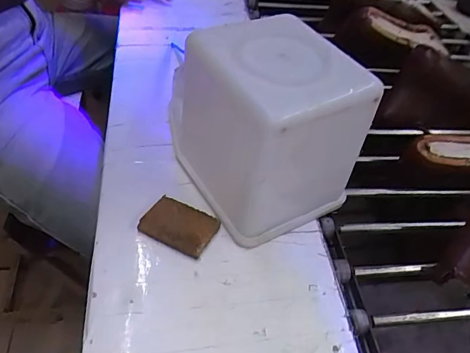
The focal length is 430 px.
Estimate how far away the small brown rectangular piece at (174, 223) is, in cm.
43.6
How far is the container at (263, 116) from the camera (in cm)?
44.1
